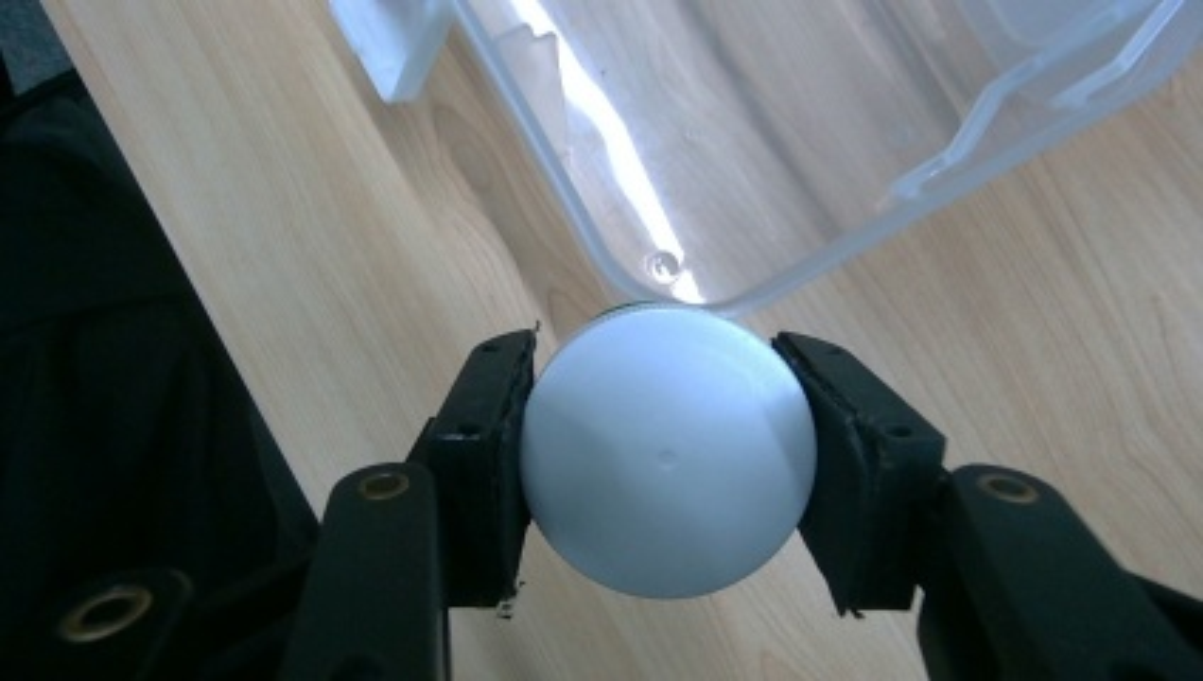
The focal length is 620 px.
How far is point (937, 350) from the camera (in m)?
0.26
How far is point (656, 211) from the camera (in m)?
0.27
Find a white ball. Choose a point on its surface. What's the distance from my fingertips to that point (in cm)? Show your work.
Where the fingertips would meet: pixel (649, 376), depth ≈ 11.2 cm
White ball: pixel (671, 427), depth ≈ 7.9 cm
Forward = object depth − fingertip depth = 7.9 − 11.2 = -3.3 cm
Right of the fingertips ≈ 0.0 cm
Down from the fingertips ≈ 0.5 cm
Distance = √(forward² + right² + down²) = √((-3.3)² + 0.0² + 0.5²) = 3.3 cm
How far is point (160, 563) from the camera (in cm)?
31.0
